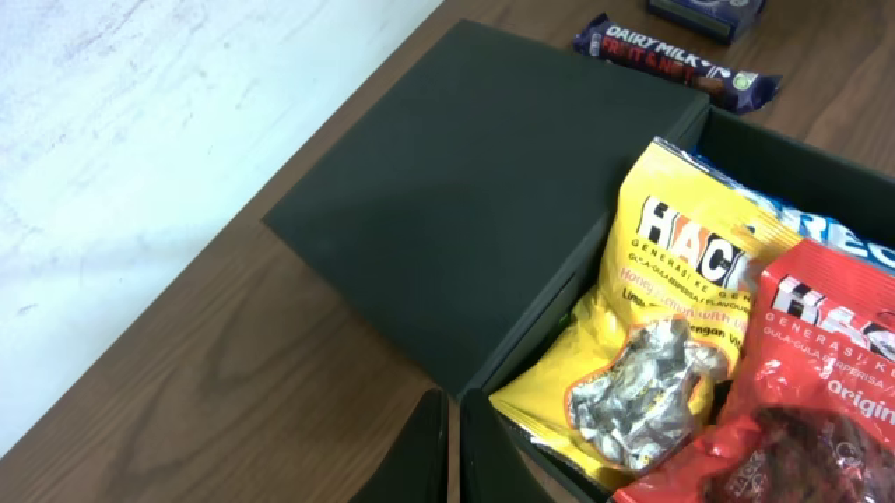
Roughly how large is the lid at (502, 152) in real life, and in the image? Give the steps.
Physical span ≈ 19.5 cm
Opposite edges: (360, 311), (587, 59)
Span in pixels = sqrt((587 - 360)^2 + (311 - 59)^2) = 339 px
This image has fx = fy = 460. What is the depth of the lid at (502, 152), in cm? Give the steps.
Depth = focal length * physical span / span in pixels = 460 * 19.5 / 339 = 26.5 cm
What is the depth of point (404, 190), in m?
0.263
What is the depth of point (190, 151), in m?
0.366
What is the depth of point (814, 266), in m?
0.191
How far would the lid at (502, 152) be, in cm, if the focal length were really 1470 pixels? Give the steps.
Depth = focal length * physical span / span in pixels = 1470 * 19.5 / 339 = 84.6 cm
